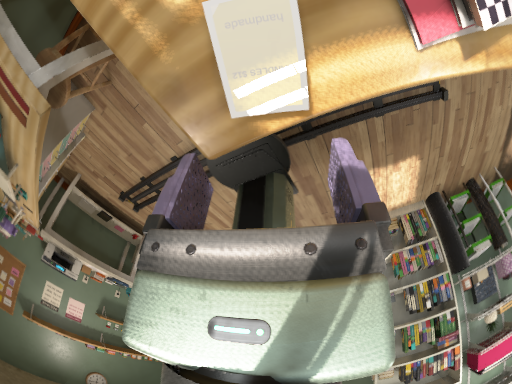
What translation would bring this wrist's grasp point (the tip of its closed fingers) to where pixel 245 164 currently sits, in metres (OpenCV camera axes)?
(-0.058, -0.120, 0.833)

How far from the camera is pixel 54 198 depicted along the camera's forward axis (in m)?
1.44

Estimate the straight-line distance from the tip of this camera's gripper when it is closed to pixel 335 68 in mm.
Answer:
147

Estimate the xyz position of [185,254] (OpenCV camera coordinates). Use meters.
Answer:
(-0.026, 0.023, 0.067)

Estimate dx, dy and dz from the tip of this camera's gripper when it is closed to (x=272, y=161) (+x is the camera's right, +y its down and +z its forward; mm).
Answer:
(74, -131, 806)

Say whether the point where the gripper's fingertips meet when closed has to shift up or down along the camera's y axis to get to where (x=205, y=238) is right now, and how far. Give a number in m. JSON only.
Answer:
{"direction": "down", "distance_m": 0.035}

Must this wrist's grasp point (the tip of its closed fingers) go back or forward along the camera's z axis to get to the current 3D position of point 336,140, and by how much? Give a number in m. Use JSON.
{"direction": "back", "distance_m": 0.024}

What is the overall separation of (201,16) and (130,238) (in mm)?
2714

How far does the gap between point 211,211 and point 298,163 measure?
0.94 m

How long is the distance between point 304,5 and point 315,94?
10.4 cm

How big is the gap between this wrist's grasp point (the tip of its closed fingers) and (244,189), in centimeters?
89.6

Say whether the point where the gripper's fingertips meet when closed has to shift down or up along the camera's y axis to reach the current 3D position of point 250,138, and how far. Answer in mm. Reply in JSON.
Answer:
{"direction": "up", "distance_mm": 54}

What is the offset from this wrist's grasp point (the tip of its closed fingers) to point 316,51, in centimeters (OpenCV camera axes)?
(5.7, -12.8, 2.9)

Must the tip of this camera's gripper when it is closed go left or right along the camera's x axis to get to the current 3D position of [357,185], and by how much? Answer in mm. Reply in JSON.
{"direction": "right", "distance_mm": 40}

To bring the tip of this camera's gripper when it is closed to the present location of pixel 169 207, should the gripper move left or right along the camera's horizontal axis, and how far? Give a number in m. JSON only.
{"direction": "left", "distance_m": 0.051}

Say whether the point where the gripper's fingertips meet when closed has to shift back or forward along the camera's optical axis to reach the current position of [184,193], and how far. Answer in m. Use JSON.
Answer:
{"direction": "back", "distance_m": 0.023}

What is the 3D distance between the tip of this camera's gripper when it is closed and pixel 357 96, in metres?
0.16

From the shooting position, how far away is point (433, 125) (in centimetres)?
86.7

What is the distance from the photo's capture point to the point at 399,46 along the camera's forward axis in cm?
13.0

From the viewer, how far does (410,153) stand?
3.527 ft
